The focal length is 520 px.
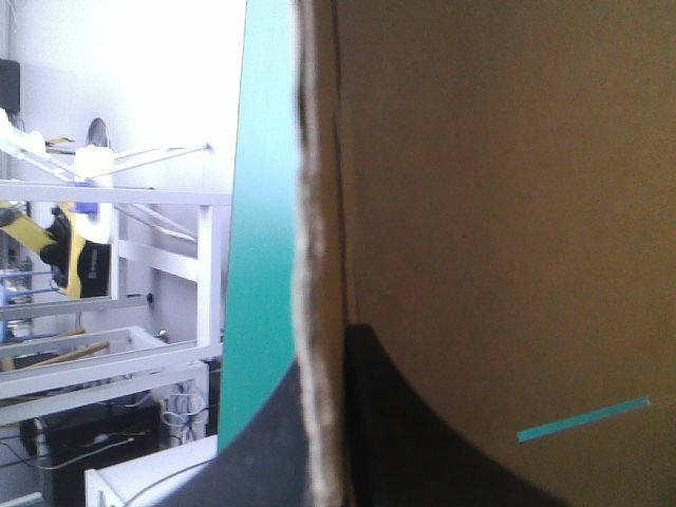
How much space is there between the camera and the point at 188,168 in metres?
1.945

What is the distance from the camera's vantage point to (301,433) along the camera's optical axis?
0.075m

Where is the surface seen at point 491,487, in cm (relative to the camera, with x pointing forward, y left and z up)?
(6.0, -1.8, -3.0)

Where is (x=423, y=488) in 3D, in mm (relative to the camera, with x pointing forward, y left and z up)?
(60, -10, -30)

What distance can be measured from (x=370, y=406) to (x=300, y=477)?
2.1 cm

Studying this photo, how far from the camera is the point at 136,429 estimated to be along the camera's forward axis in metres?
1.717

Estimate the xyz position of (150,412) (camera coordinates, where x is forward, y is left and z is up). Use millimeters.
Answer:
(1738, 606, -613)

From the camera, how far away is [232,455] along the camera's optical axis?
70 millimetres

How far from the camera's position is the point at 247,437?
0.075 m

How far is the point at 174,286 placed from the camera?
189.7 cm

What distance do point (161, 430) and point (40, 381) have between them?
2.378 feet

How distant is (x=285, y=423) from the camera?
0.078 meters

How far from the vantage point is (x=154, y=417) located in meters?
1.747

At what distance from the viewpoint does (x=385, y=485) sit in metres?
0.061

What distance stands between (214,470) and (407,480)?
0.024 meters

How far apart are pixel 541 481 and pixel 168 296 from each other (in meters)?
1.893

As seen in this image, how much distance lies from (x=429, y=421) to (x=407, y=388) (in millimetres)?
10
